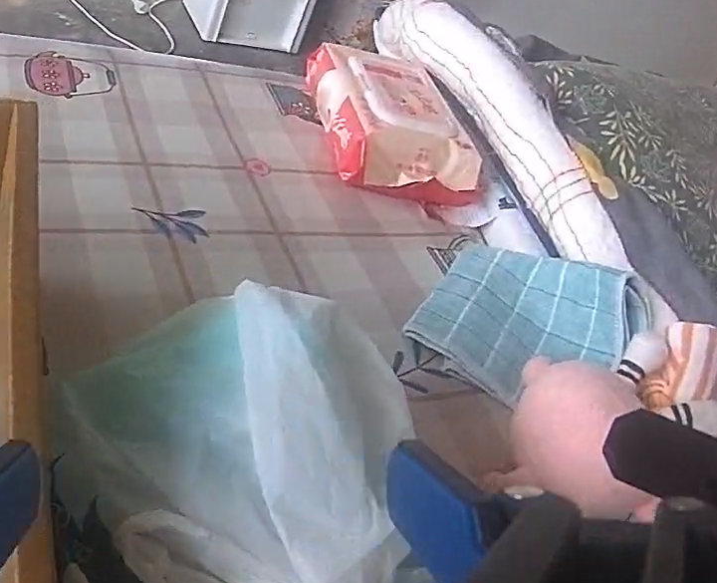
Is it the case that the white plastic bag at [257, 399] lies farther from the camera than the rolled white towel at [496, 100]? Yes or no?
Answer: No.
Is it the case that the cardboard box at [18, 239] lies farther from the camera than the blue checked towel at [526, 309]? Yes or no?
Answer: No.
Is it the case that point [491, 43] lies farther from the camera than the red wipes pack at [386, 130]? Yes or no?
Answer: Yes.
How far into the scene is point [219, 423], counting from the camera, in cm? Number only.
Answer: 25.8
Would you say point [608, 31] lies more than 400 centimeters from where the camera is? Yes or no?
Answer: No.
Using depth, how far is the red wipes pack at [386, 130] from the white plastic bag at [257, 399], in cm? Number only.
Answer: 34.4
